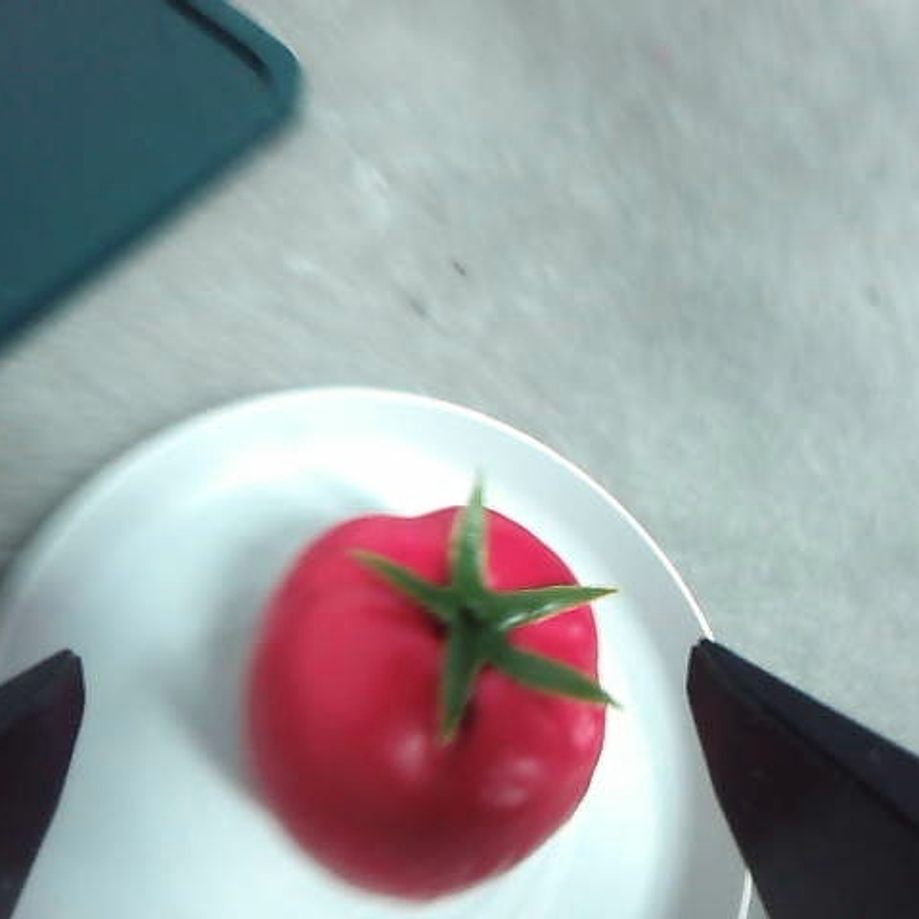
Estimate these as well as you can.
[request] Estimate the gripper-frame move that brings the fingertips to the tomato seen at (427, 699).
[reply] 0.2 inches right; 1.1 inches down; 1.3 inches forward.
